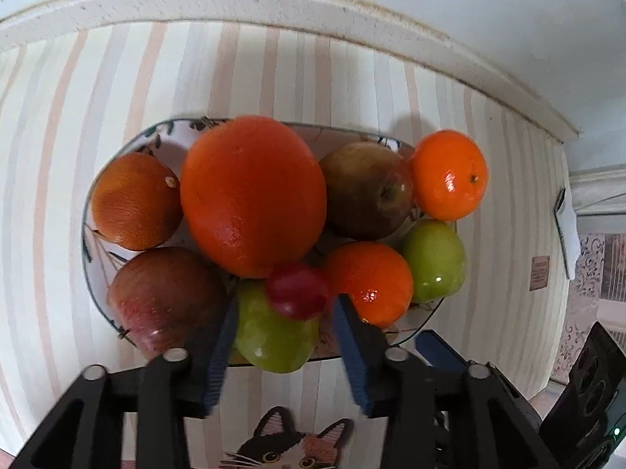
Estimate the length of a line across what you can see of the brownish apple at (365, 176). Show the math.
True size ≈ 5.9 cm
Edge pixels: (361, 141), (375, 240)
Size in pixels = √((375 − 361)² + (240 − 141)²) = 100 px
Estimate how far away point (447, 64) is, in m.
0.23
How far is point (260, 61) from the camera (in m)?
0.20
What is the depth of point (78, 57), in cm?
16.6
